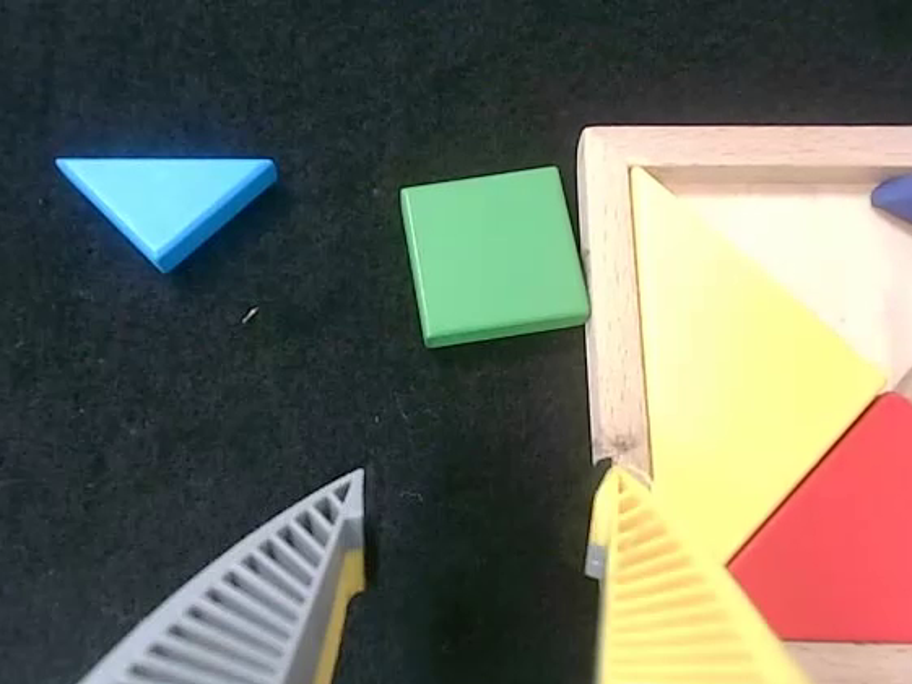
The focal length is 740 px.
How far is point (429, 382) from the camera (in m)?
0.157
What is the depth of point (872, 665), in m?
0.142
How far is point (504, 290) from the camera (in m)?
0.154
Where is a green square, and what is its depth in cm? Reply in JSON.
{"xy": [495, 254], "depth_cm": 15.5}
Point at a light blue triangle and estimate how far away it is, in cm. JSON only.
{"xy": [171, 202], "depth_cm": 15.9}
